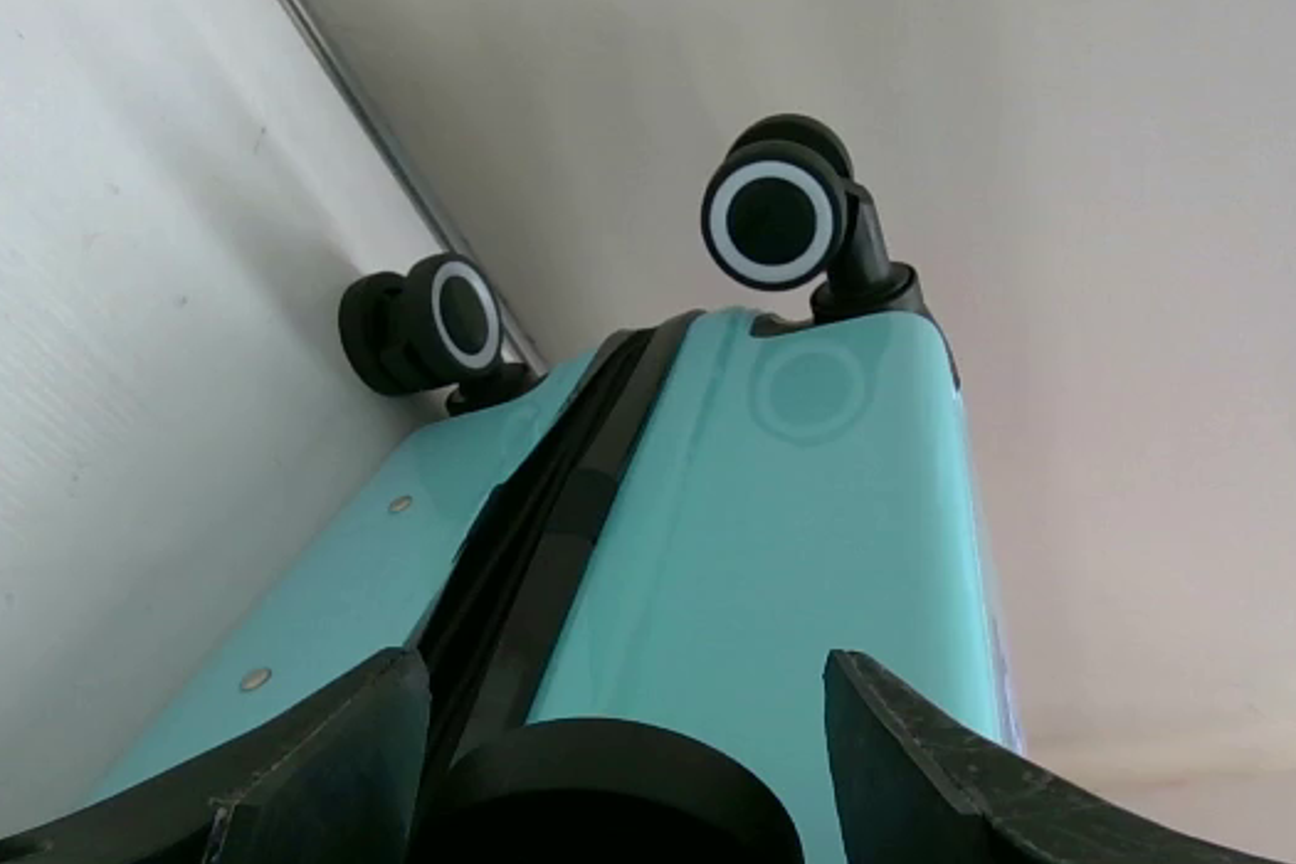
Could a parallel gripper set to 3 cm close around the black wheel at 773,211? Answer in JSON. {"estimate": false}
